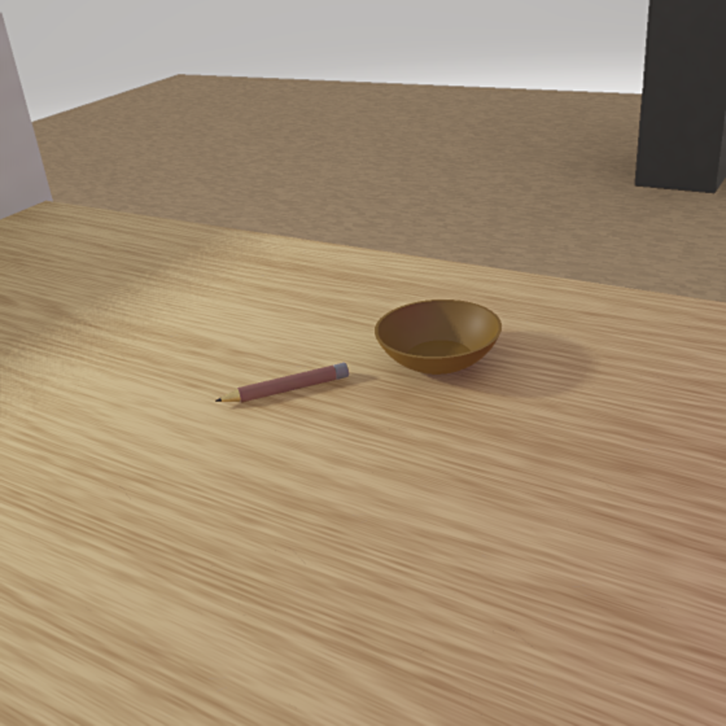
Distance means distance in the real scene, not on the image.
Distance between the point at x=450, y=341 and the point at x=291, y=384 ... 163 millimetres
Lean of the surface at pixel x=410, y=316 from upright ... 30°
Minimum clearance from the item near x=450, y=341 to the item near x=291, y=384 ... 35 millimetres
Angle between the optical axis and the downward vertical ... 60°
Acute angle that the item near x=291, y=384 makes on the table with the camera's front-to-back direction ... 74°
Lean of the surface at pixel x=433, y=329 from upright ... 48°
